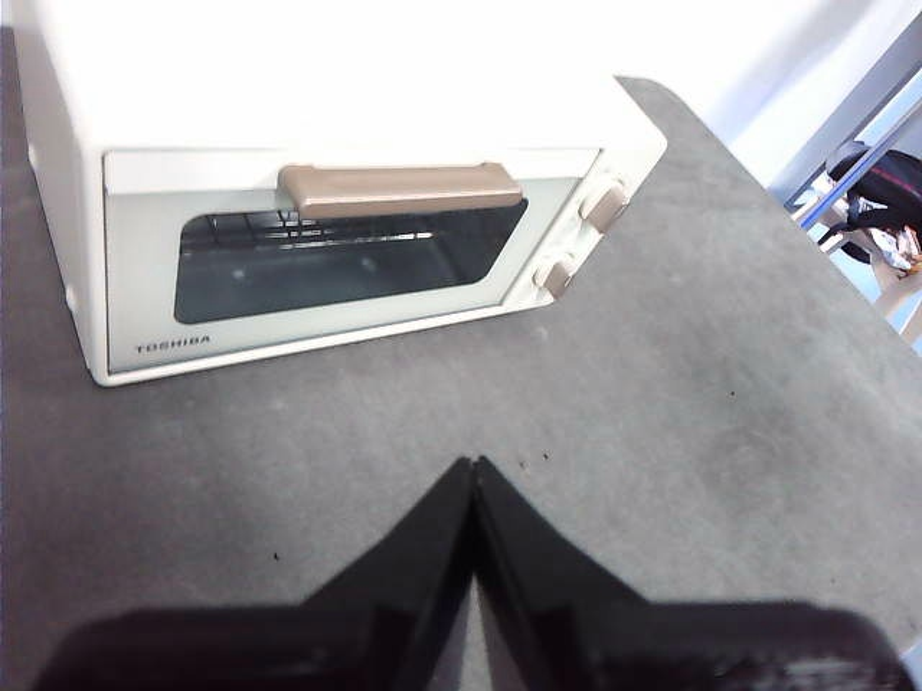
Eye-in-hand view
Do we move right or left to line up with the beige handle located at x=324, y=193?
Relative to my fingers, the beige handle is on my left.
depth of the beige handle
By my estimate, the beige handle is 31cm from the camera.
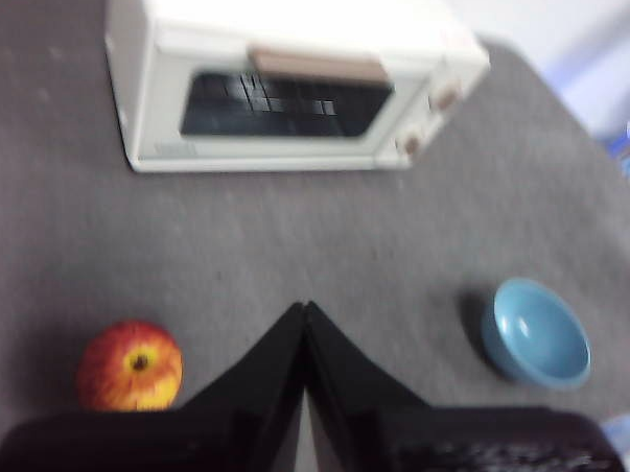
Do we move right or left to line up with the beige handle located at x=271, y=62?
Relative to my fingers, the beige handle is on my left.
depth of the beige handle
By my estimate, the beige handle is 39cm from the camera.
